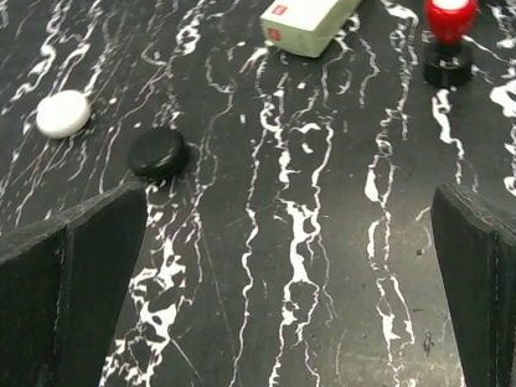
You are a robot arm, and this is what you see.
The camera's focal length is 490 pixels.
The physical width of the white round puck near x=63, y=113 comes out to 0.051 m.
